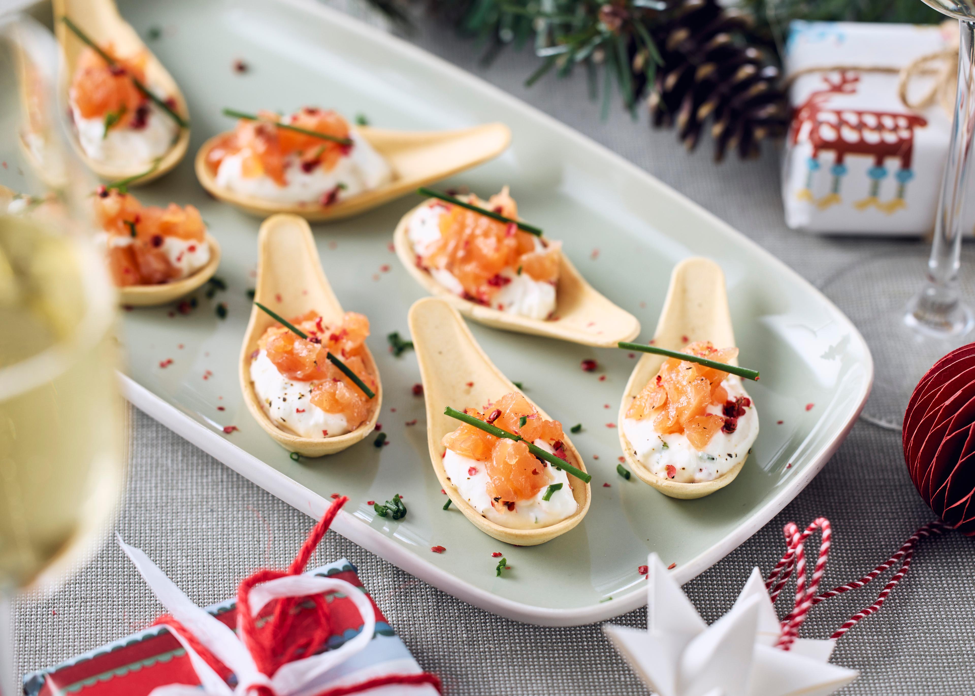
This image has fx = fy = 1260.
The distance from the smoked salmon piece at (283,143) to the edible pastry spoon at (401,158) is 3.4 cm.
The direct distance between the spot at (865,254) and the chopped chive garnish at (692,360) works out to 9.2 cm.
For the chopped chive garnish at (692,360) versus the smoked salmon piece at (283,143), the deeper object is the smoked salmon piece.
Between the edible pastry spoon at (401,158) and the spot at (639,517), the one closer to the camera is the spot at (639,517).
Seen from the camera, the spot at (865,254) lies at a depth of 35.7 cm.
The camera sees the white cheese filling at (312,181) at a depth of 34.6 cm.
